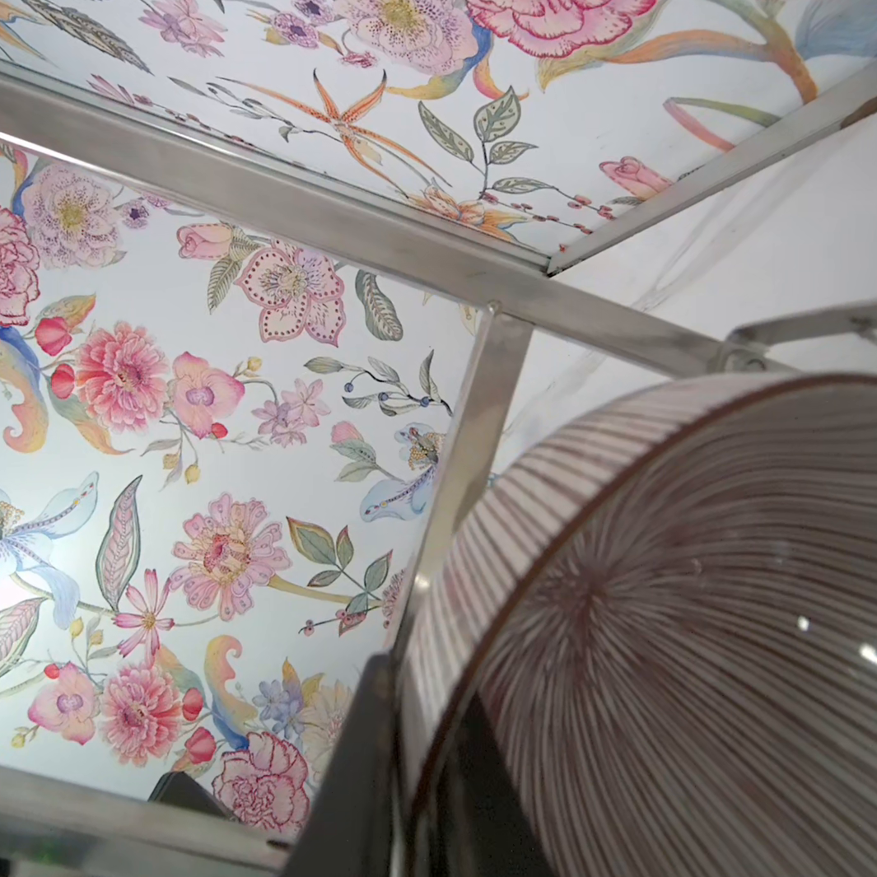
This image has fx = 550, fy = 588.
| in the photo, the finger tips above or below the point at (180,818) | above |
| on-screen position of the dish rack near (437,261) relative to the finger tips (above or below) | above |
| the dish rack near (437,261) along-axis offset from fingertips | 3.1 inches |
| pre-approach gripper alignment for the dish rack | 0.4 inches to the right, then 1.8 inches up |
